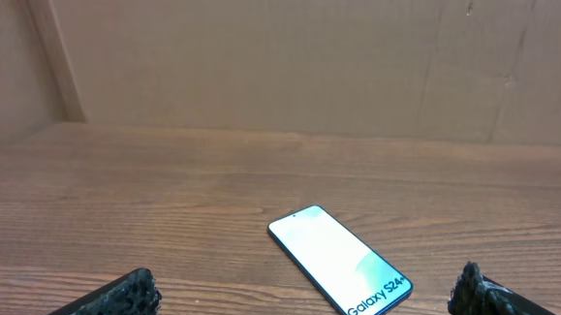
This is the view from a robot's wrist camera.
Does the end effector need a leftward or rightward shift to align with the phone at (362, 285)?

right

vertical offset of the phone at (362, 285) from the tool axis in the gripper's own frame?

down 15.1 cm

